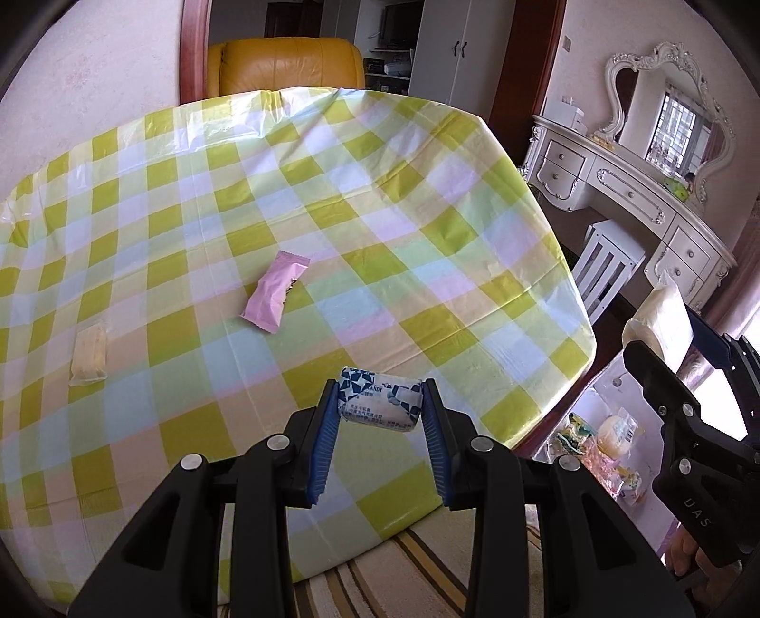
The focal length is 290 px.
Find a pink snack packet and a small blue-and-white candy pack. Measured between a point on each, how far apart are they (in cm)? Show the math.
Pink snack packet: at (265, 305), depth ≈ 23.7 cm
Small blue-and-white candy pack: at (370, 398), depth ≈ 11.3 cm
Gap in the image plane ≈ 10.3 cm
Depth gap = 23.7 - 11.3 = 12.4 cm
Distance = √(gap in the image plane² + depth gap²) = √(10.3² + 12.4²) = 16.1 cm
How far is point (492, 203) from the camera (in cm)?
33.3
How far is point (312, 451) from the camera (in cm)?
7.3
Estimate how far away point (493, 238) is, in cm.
33.9
